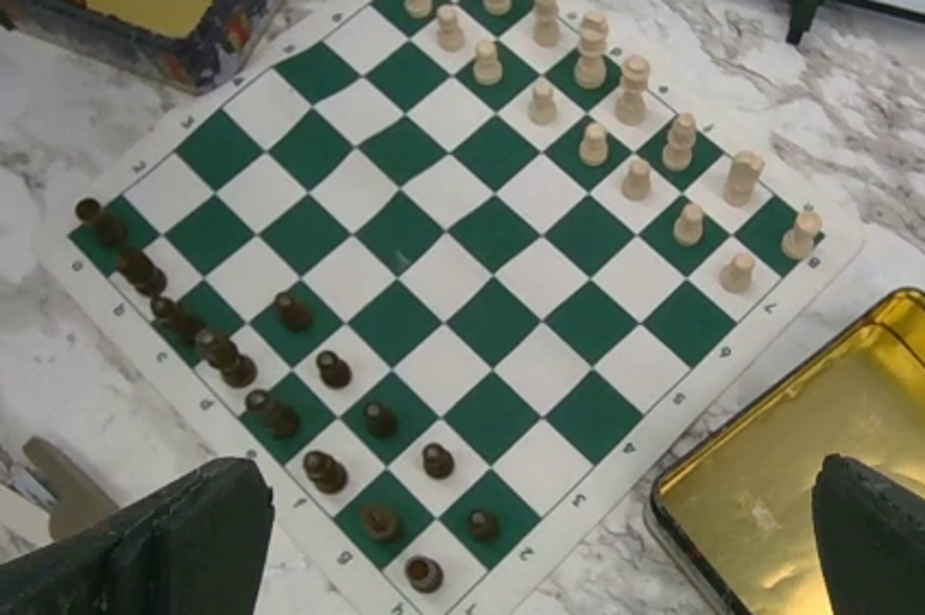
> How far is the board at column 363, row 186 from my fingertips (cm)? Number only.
41.4
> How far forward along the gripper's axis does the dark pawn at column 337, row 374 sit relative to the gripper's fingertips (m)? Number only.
0.225
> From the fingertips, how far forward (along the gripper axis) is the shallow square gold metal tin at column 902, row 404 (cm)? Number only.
21.7
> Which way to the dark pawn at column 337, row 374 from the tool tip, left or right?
left
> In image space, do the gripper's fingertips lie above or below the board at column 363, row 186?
below
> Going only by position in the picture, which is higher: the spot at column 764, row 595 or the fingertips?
the fingertips
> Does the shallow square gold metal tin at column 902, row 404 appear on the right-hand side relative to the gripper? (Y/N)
Y
